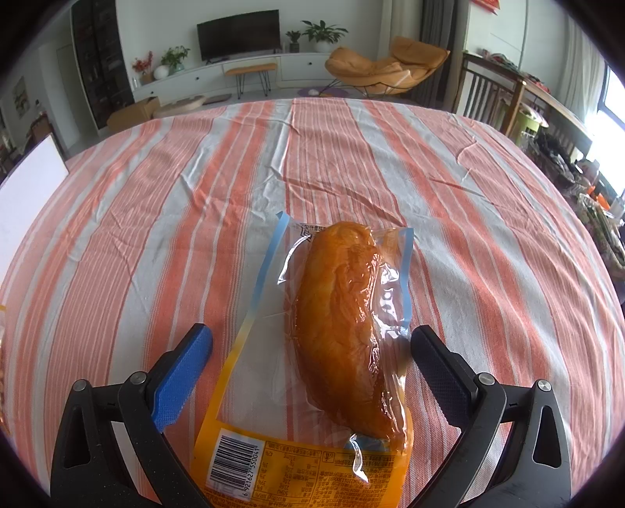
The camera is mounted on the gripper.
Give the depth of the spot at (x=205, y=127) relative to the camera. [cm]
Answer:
25.6 cm.
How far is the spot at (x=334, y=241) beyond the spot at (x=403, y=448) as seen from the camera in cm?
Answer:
4.6 cm.
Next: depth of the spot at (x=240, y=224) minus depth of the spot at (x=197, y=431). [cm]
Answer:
7.2 cm.
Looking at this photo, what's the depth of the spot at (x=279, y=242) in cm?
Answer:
14.0 cm.
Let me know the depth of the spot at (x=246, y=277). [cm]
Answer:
12.7 cm.
